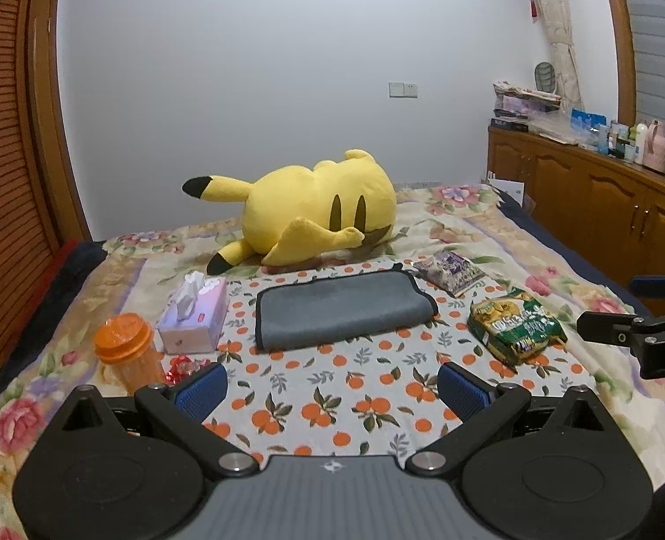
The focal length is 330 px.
**Tell me the distance between the camera and the surface at (x=158, y=417). Roughly is fine. Answer in a sentence.**
The camera is 7 centimeters from the surface at (x=158, y=417).

**Tell me the distance between the camera and the surface at (x=458, y=120). Roughly is fine. Answer in a sentence.**
The camera is 176 centimeters from the surface at (x=458, y=120).

**Tell me the distance between the camera and the surface at (x=515, y=270). Roughly is fine. Answer in a sentence.**
The camera is 70 centimeters from the surface at (x=515, y=270).

